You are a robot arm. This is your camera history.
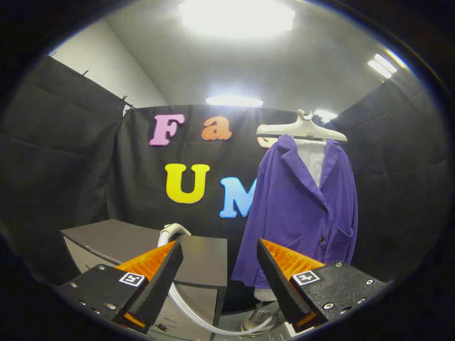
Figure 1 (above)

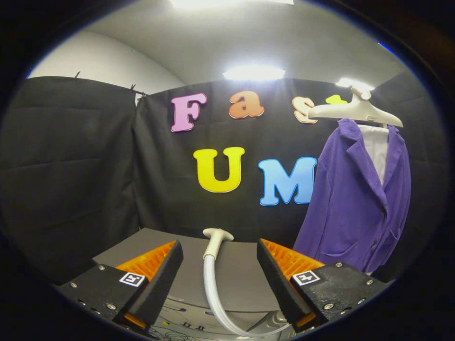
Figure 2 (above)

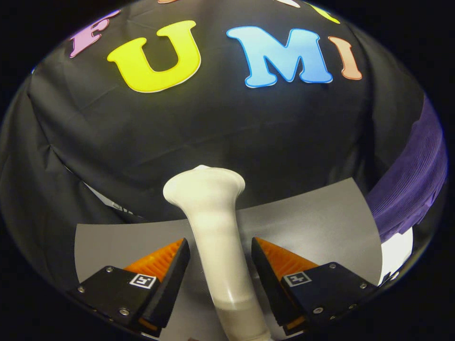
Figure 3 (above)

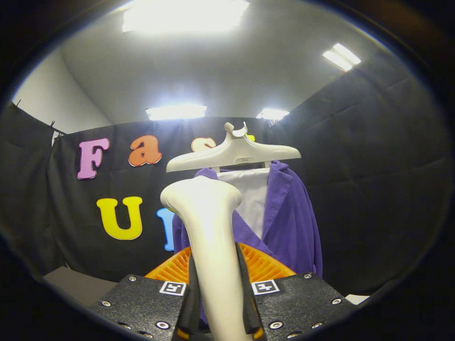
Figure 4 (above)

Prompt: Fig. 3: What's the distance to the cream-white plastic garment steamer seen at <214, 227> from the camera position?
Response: It's roughly 13.4 centimetres from the lens.

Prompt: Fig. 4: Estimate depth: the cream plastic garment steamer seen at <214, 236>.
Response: 11.5 centimetres.

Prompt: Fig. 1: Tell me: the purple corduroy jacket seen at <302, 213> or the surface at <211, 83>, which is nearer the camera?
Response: The nearer one is the purple corduroy jacket seen at <302, 213>.

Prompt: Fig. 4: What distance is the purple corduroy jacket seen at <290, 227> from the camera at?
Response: 30.8 centimetres or so.

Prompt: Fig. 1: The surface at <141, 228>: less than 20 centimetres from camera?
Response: nope

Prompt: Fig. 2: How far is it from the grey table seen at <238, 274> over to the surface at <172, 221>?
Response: Looks like 75.8 centimetres.

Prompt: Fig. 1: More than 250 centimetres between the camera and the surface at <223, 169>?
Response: nope

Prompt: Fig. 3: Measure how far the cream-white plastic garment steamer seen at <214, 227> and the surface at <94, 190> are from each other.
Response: About 73.1 centimetres.

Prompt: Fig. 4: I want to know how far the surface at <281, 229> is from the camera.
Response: The surface at <281, 229> sits about 31.0 centimetres away.

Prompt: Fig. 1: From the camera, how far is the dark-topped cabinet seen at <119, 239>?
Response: Estimated at 33.8 centimetres.

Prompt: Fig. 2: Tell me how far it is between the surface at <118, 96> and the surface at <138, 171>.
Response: Around 67.2 centimetres, point to point.

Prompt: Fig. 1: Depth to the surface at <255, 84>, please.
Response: About 220.6 centimetres from the camera.

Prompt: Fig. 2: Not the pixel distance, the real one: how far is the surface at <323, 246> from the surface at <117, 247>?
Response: ~62.3 centimetres

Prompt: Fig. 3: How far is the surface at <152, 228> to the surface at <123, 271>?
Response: Roughly 12.3 centimetres in a straight line.

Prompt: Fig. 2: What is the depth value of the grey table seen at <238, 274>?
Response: Its depth is about 29.7 centimetres.

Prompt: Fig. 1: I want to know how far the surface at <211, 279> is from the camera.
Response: 23.4 centimetres, roughly.

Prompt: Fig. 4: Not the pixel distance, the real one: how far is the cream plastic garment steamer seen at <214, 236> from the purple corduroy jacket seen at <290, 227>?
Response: Close to 25.9 centimetres.

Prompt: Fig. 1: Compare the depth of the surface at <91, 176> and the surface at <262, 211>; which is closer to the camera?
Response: I'd say the surface at <262, 211>.

